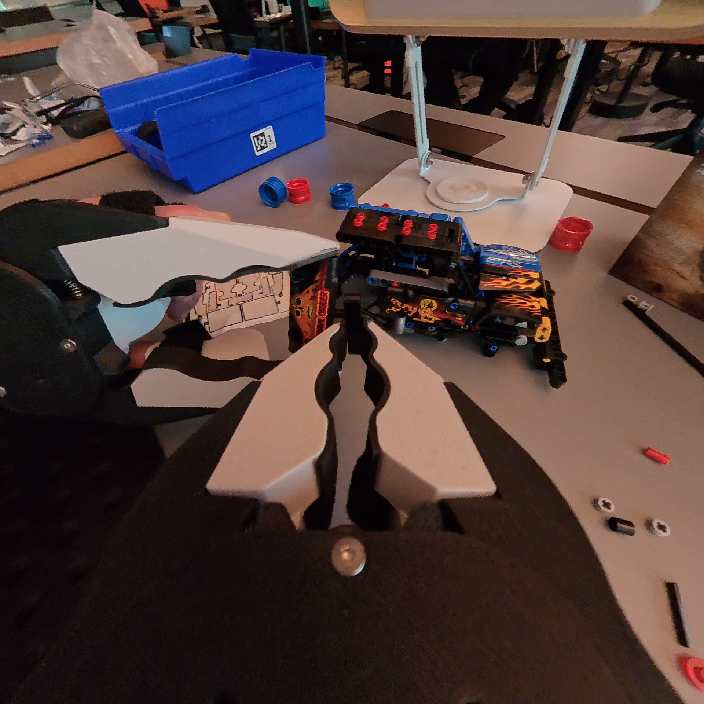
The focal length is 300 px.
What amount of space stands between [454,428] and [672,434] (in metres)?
0.21

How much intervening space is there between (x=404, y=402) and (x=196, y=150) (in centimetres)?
48.8

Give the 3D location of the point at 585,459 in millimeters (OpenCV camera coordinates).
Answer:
(142, 66, 181)

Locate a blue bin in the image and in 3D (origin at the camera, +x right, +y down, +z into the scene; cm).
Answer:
(228, 114), at (-17.0, -32.7, 40.6)

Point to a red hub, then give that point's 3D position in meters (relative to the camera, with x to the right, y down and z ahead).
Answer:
(571, 232), at (0.209, -0.114, 0.281)

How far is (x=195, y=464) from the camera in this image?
0.224 feet

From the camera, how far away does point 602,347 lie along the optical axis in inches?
8.91

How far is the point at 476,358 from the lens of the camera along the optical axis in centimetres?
23.0

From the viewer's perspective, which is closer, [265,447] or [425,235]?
[265,447]

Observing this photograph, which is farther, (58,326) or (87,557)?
(87,557)

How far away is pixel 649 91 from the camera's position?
7.911 feet

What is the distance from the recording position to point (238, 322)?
0.27 m

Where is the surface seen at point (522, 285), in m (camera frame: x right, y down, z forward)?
(0.107, -0.042, 0.185)

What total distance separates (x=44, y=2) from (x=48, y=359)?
7605mm

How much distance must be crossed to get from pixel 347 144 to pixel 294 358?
536mm

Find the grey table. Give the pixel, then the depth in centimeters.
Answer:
[571, 419], 19.6 centimeters

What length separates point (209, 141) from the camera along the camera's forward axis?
40.9 cm

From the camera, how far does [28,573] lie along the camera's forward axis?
151 mm

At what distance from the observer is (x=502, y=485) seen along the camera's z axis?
0.07 m
